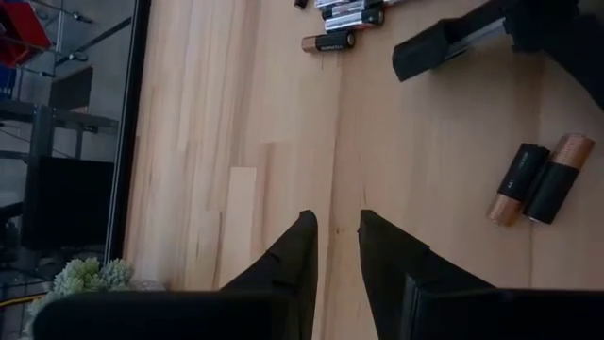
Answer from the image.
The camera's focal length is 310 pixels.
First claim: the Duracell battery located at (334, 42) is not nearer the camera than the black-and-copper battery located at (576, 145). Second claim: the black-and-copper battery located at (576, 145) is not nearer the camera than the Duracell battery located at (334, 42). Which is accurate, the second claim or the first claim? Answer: The first claim.
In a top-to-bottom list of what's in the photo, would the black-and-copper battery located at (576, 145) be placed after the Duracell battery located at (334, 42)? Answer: Yes.
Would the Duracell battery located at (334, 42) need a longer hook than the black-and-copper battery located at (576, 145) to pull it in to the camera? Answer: Yes.
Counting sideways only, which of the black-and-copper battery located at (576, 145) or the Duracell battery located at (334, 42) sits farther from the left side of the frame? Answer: The black-and-copper battery.
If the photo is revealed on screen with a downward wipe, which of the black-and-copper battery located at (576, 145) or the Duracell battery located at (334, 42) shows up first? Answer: The Duracell battery.
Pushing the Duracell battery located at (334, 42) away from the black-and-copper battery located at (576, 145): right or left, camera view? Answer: Left.
